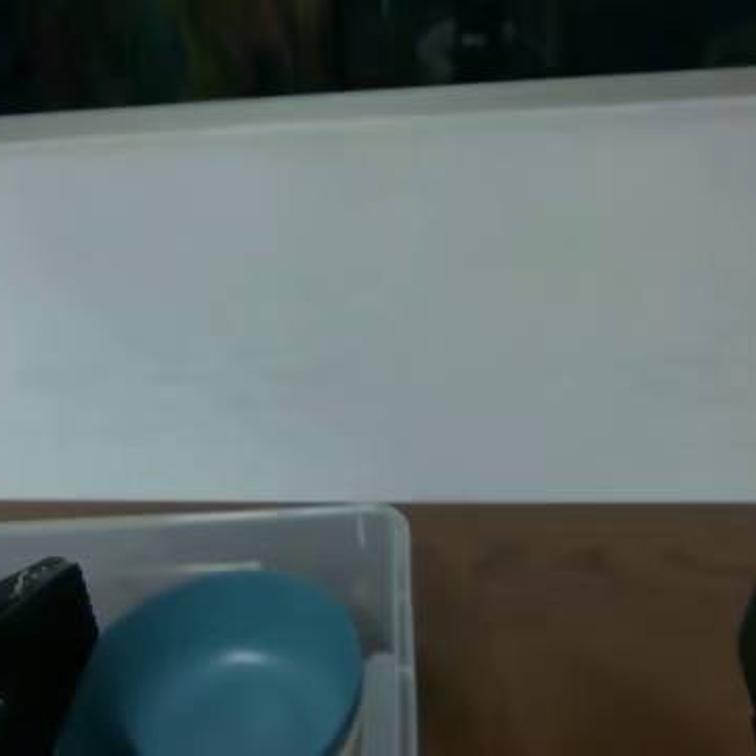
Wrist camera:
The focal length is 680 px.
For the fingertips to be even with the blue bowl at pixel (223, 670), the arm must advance 250mm.
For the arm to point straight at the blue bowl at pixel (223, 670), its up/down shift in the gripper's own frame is 288mm down.
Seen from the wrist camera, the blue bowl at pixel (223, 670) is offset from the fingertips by 120mm to the left.
